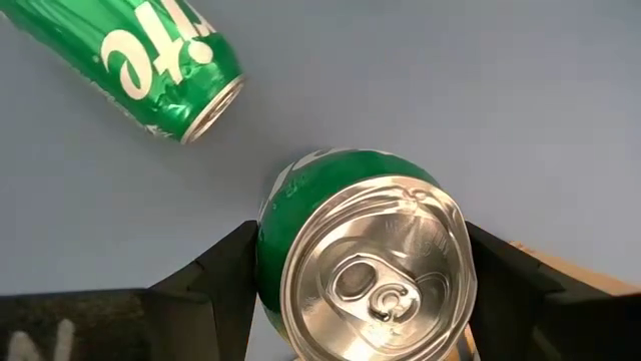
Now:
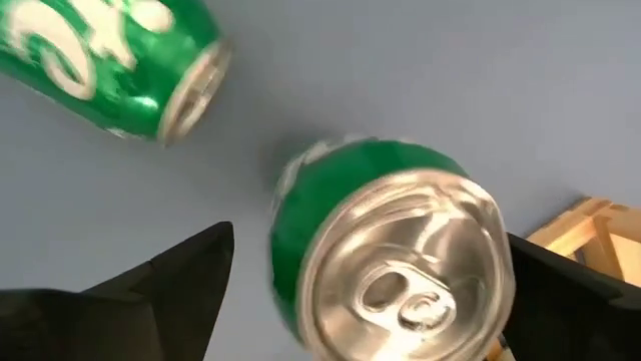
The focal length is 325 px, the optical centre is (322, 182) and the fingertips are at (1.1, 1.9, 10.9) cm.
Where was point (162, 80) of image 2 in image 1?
[196, 98]
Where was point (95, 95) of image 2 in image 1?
[146, 97]
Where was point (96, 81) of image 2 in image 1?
[149, 87]
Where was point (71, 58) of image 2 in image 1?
[138, 71]
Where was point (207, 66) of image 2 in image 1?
[227, 93]
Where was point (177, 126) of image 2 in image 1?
[196, 132]
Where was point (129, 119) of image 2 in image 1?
[164, 120]
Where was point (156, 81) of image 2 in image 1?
[192, 97]
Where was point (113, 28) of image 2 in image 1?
[172, 55]
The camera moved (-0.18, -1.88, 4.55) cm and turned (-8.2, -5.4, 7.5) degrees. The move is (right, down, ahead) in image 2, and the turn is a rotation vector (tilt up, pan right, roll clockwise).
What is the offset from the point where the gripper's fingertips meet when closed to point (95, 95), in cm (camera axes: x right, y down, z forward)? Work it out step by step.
In image 1: (146, 97)
Lens distortion: small
Corrected for the turn = (146, 97) rotated by (8.2, 5.4, -7.5) degrees = (165, 73)
Disparity in x = 165 - 95 = 70 px
Pixels from centre = 165 - 322 = -157 px
Depth = (focal length * move right - pixels from centre * move ahead) / disparity = (325 * (-0.18) - (-157) * 4.55) / 70 = (-58.5 - (-714.35)) / 70 = 655.85 / 70 = 9.4 cm
Right of the camera = (x - centre x) * depth / focal length = (95 - 322) * 9.4 / 325 = -6.6 cm
Down from the camera = (y - centre y) * depth / focal length = (95 - 182) * 9.4 / 325 = -2.5 cm
From the fingertips = (right, down, depth) - fingertips = (-6.6, -2.5, 9.4) - (1.1, 1.9, 10.9) = (-7.7, -4.4, -1.5) cm
Is that point where the fingertips would close? no
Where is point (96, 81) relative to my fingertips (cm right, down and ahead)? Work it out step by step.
In image 1: (149, 87)
Lens distortion: small
Corrected for the turn = (149, 87) rotated by (8.2, 5.4, -7.5) degrees = (166, 62)
Disparity in x = 166 - 96 = 70 px
Pixels from centre = 166 - 322 = -156 px
Depth = (focal length * move right - pixels from centre * move ahead) / disparity = (325 * (-0.18) - (-156) * 4.55) / 70 = (-58.5 - (-709.8)) / 70 = 651.3 / 70 = 9.3 cm
Right of the camera = (x - centre x) * depth / focal length = (96 - 322) * 9.3 / 325 = -6.5 cm
Down from the camera = (y - centre y) * depth / focal length = (81 - 182) * 9.3 / 325 = -2.9 cm
From the fingertips = (right, down, depth) - fingertips = (-6.5, -2.9, 9.3) - (1.1, 1.9, 10.9) = (-7.6, -4.8, -1.6) cm
Is that point where the fingertips would close? no
